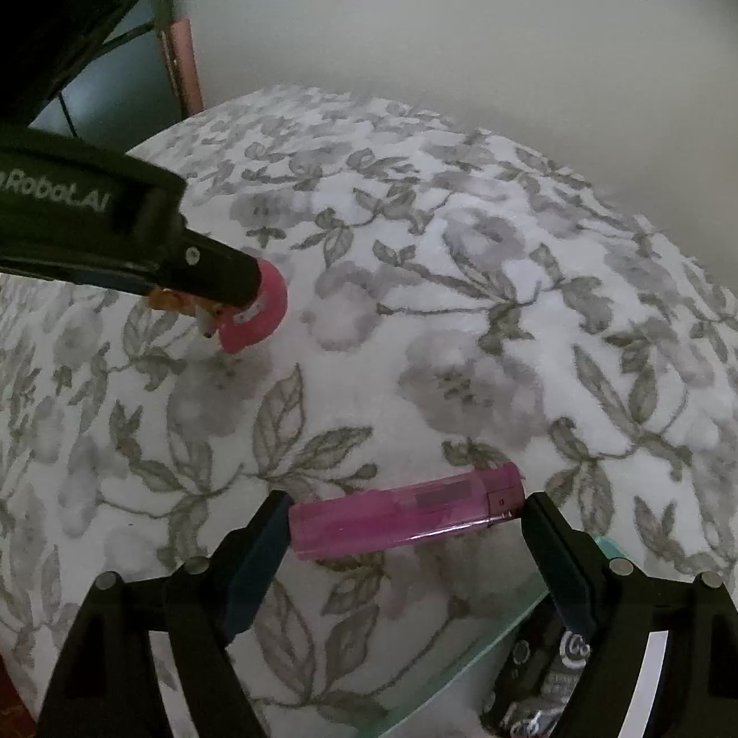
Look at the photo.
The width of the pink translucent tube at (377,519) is 2 centimetres.
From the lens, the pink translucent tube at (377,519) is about 10 centimetres away.
